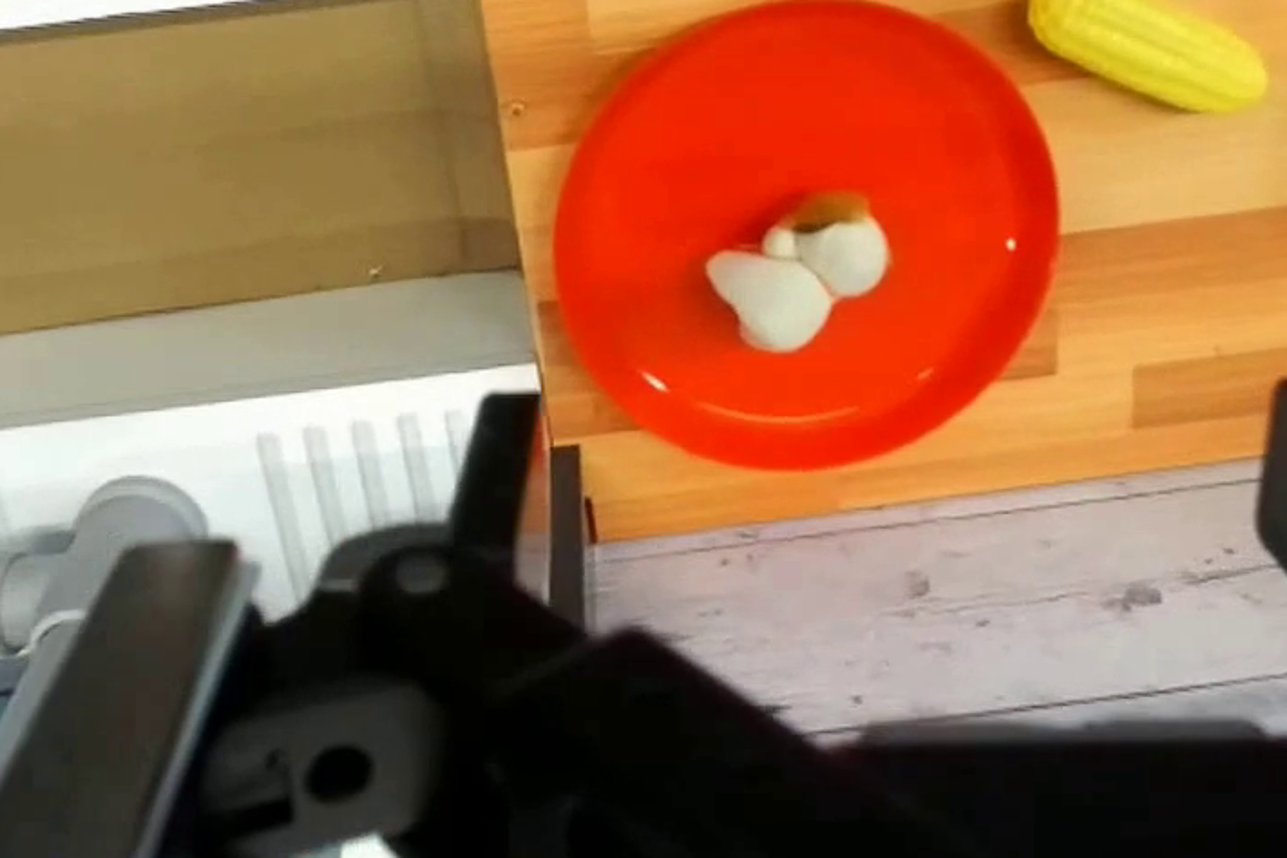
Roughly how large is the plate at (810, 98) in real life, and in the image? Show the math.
Actual size ≈ 19.0 cm
Edge pixels: (554, 233), (1056, 233)
Size in pixels = 1056 - 554 = 502 px
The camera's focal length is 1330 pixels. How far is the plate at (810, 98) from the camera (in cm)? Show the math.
Distance = focal length * actual size / size in pixels = 1330 * 19.0 / 502 = 50.3 cm
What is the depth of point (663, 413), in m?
0.516
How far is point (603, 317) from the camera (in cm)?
51.2
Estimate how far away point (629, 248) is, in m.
0.508
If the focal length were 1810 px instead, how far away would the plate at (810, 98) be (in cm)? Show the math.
Distance = focal length * actual size / size in pixels = 1810 * 19.0 / 502 = 68.5 cm
